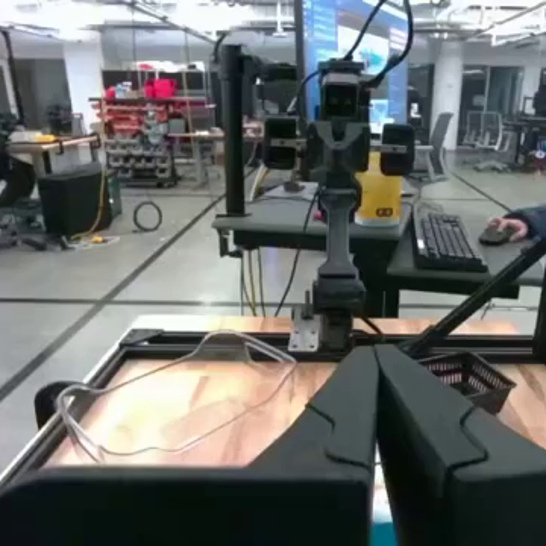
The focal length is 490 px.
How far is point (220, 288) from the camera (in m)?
3.494
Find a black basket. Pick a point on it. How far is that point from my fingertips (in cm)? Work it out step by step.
Where the fingertips would meet: at (376, 363), depth ≈ 11.0 cm
Black basket: at (466, 372), depth ≈ 77.6 cm
Forward = object depth - fingertip depth = 77.6 - 11.0 = 66.6 cm
Right of the fingertips ≈ 20.5 cm
Down from the fingertips ≈ 13.1 cm
Distance = √(forward² + right² + down²) = √(66.6² + 20.5² + 13.1²) = 70.9 cm
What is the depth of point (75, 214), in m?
4.381
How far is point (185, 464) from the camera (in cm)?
61.0
